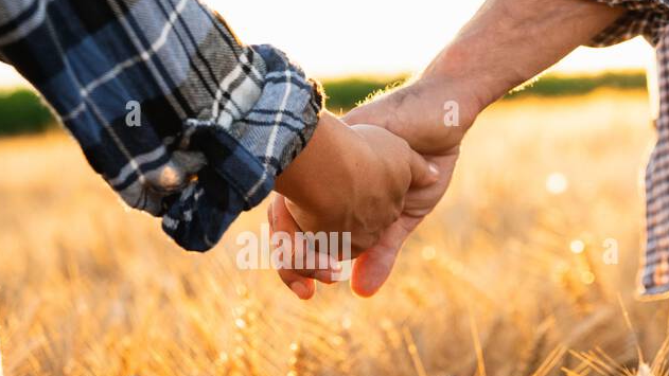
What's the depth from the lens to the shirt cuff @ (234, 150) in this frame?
About 89.2 centimetres.
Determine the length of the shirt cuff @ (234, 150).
About 13.0 centimetres.
